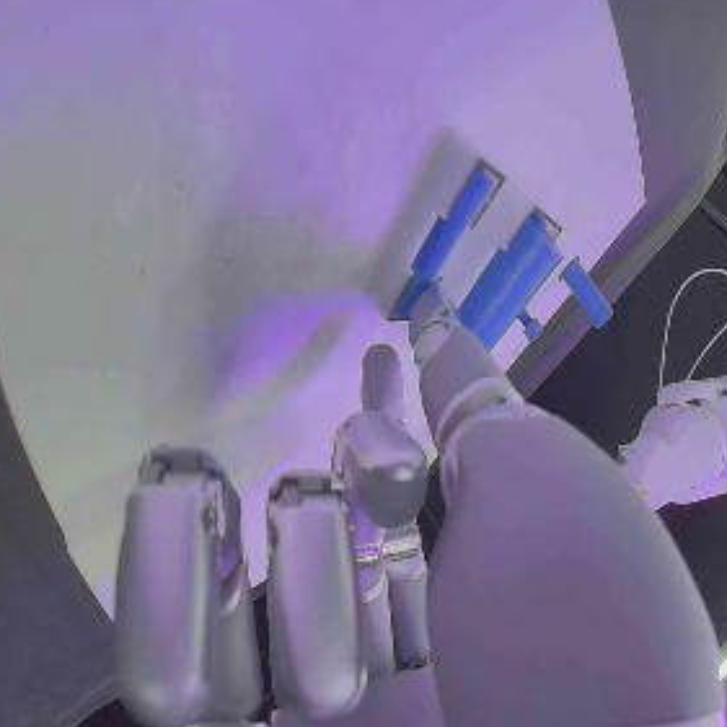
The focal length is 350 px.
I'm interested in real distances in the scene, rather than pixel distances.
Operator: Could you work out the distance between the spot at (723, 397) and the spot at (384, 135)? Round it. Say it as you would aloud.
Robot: Forty-three centimetres
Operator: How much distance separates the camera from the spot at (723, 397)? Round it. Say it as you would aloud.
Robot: Twenty-five centimetres
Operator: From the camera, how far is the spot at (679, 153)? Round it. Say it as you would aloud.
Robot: Twenty-two centimetres
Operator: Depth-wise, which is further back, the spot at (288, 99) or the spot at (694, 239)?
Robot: The spot at (694, 239)
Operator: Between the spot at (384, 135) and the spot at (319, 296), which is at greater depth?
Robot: The spot at (319, 296)
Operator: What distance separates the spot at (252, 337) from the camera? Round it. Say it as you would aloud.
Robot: Eleven centimetres
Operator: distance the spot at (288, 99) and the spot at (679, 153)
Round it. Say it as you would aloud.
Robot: Thirty-four centimetres
